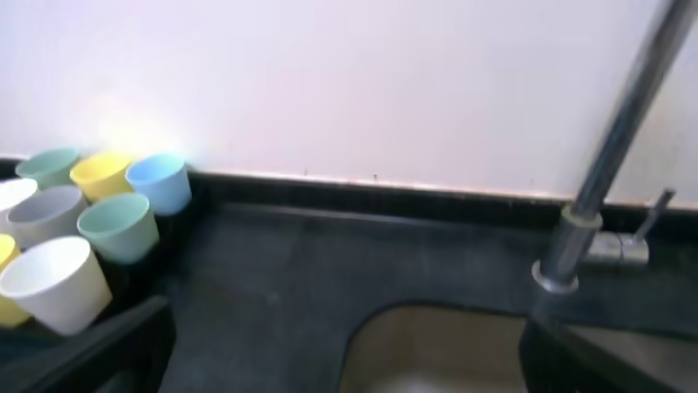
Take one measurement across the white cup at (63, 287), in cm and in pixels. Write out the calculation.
Physical size ≈ 9.9 cm
Edges: (27, 251), (94, 318)
Apparent size = √((94 − 27)² + (318 − 251)²) = 95 px
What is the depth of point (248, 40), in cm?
41.8
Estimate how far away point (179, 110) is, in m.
0.490
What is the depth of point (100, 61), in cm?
46.9
